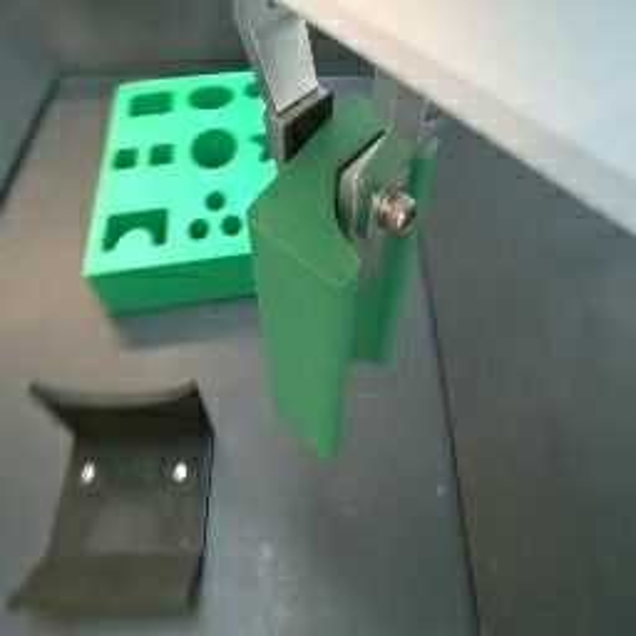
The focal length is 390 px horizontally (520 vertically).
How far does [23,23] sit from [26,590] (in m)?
0.549

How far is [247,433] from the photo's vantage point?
34.1 centimetres

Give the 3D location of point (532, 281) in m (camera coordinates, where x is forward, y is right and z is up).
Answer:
(0.317, 0.183, 0.022)

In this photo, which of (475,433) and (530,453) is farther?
(475,433)

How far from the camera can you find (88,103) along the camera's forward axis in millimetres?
540

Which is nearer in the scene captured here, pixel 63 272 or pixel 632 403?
pixel 632 403

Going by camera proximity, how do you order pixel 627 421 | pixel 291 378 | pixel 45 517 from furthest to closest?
pixel 45 517 → pixel 627 421 → pixel 291 378

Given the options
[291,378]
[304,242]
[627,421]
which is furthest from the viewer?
[627,421]

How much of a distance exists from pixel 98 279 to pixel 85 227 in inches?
4.53

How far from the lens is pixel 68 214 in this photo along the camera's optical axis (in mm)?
449

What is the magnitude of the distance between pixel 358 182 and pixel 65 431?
0.337m

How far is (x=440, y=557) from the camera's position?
11.81 inches

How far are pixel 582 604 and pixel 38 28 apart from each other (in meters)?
0.750

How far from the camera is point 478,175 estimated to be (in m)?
0.393

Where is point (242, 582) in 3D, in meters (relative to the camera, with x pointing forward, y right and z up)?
(0.292, -0.052, -0.150)

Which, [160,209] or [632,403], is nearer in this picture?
[632,403]

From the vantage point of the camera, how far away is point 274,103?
12.5 cm

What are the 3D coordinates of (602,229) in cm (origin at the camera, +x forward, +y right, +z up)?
(28.8, 21.9, 5.0)

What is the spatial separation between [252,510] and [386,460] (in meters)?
0.117

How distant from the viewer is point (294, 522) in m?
0.310

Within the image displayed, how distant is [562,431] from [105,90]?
2.065ft

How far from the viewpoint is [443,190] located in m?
0.425

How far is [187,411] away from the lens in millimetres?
298
